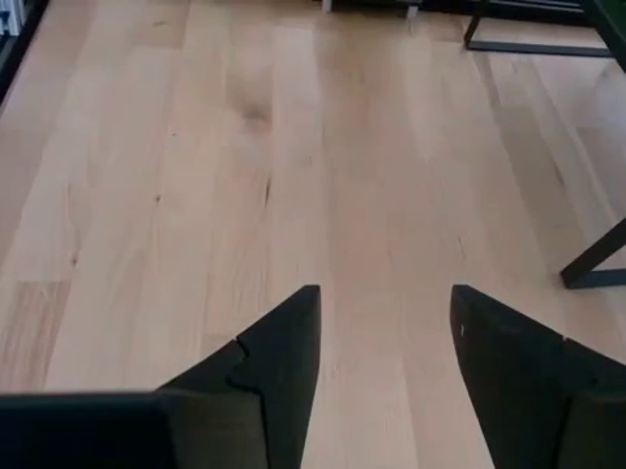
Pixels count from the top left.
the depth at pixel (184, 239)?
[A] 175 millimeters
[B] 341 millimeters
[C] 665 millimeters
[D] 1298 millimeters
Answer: [B]
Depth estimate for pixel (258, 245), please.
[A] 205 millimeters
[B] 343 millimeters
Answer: [B]
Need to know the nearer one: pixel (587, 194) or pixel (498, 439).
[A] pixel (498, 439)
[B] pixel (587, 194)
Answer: [A]
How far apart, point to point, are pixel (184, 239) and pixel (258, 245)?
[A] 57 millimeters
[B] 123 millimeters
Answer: [A]
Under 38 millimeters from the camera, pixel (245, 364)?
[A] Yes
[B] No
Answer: [B]
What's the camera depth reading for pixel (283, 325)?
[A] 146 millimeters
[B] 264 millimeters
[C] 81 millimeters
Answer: [C]
